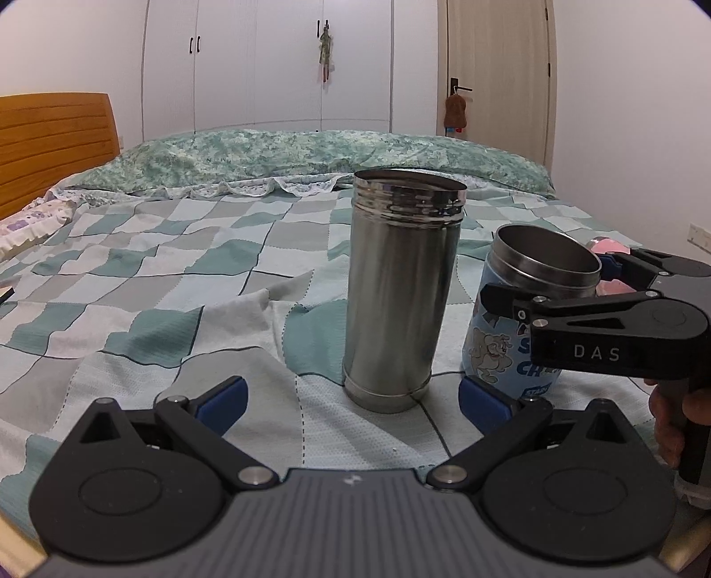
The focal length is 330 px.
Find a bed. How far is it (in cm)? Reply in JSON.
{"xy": [133, 289], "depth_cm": 37.0}
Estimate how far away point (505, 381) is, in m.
0.205
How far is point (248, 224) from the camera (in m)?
0.595
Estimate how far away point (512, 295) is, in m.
0.169
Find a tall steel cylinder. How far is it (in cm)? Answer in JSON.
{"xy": [399, 293], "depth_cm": 17.4}
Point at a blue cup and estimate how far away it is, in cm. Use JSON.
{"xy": [511, 351], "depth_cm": 19.4}
